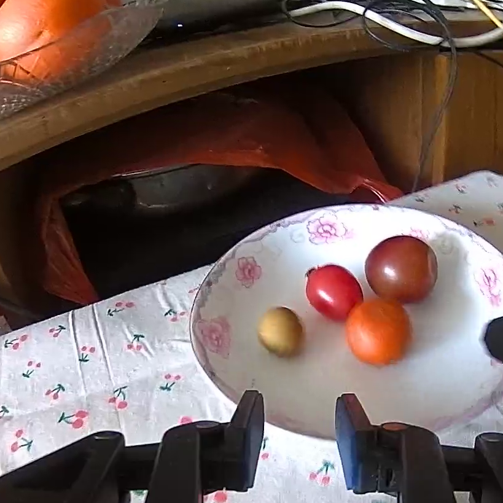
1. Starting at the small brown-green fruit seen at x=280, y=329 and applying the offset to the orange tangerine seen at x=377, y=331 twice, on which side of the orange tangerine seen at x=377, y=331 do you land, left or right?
right
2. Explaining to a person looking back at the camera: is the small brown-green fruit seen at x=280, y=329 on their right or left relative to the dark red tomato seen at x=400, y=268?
right
